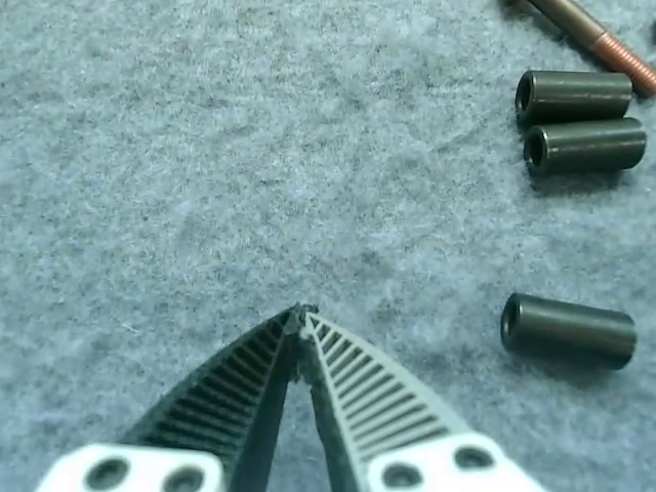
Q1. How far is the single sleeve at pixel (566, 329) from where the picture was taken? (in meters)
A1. about 0.138 meters

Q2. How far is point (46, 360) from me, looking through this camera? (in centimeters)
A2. about 15.8 centimeters

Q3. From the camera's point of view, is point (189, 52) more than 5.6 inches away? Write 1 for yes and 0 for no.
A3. 1

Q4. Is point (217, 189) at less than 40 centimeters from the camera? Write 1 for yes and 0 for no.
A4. 1

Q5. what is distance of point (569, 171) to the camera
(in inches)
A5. about 6.3 inches

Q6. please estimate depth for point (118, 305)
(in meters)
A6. about 0.162 meters

